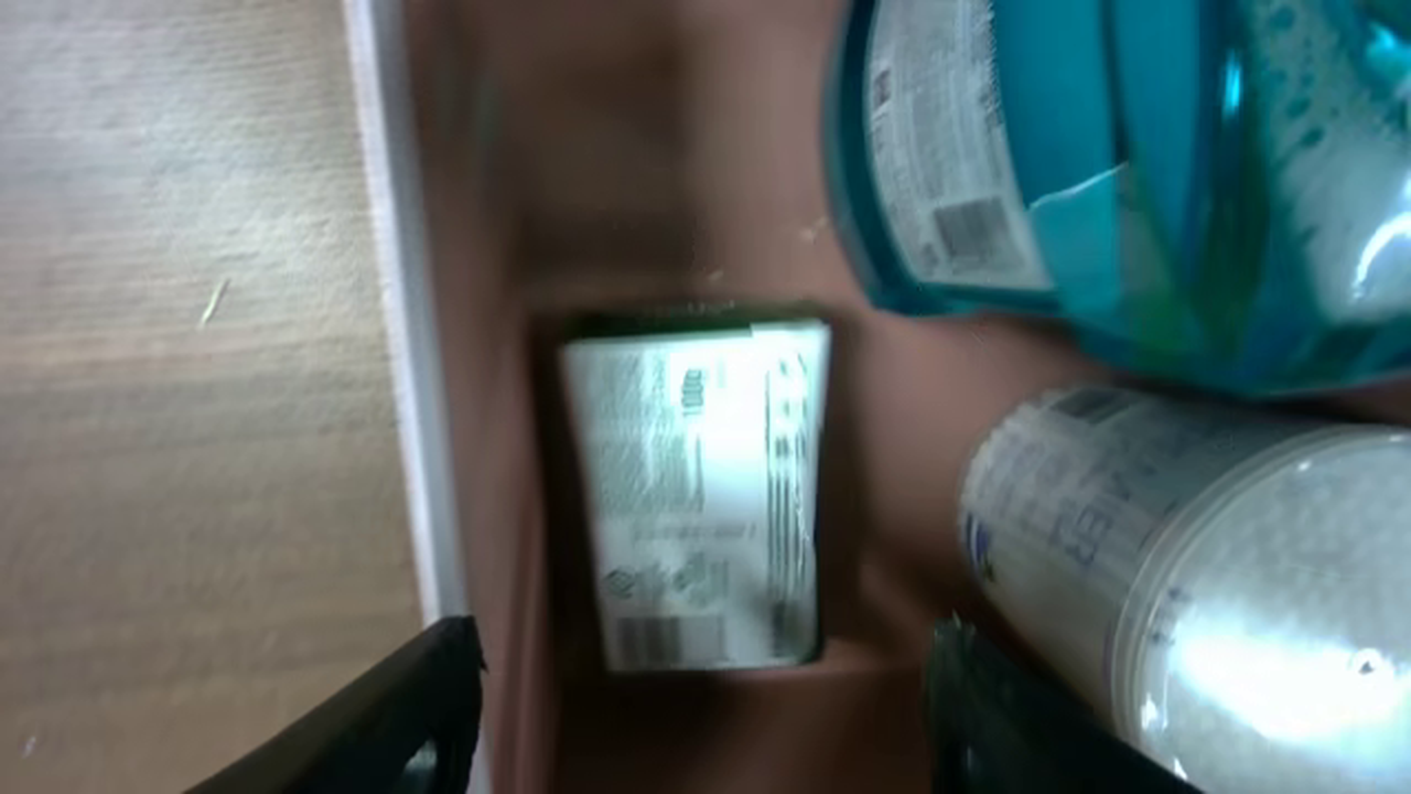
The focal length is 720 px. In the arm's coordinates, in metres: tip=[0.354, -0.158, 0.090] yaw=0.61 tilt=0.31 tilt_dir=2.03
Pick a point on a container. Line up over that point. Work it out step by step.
Container: pixel (1187, 528)
Spot straight below the gripper: (688, 500)
Gap right in the picture ≈ 0.082 m
Gap up in the picture ≈ 0.010 m (measured in the arm's xy plane; from this camera angle, the point appears below the landing spot)
Picture right, in the arm's axes = (cos(yaw), sin(yaw)) = (cos(0.61), sin(0.61)) = (0.820, 0.573)
Picture up, in the arm's axes = (-sin(yaw), cos(yaw)) = (-0.573, 0.820)
Move = gap right · picture right + gap up · picture up = 0.082 · (0.820, 0.573) + 0.010 · (-0.573, 0.820) = (0.062, 0.055) m
Goal = tip + move = (0.354, -0.158) + (0.062, 0.055) = (0.416, -0.103) m
Distance to move = √(0.062² + 0.055²) = 0.083 m
Lined up before the move (within 0.02 m)? 0.083 ≥ 0.02, so no
